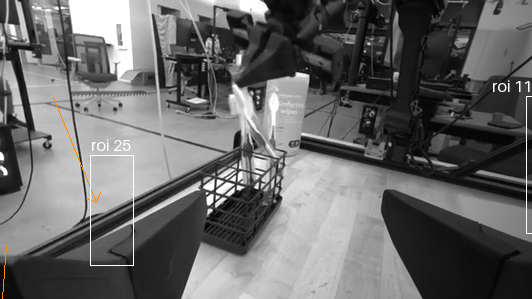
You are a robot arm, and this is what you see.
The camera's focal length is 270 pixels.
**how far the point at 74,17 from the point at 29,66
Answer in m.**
1.22

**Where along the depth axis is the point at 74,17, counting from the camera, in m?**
5.06

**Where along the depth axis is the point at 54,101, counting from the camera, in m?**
3.94

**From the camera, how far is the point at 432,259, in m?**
0.08

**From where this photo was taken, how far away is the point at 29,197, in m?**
1.78

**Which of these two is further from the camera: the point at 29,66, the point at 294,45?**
point at 29,66

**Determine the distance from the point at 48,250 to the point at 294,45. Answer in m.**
0.37

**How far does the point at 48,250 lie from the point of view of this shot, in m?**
0.30

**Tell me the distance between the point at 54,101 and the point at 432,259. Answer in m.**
5.08

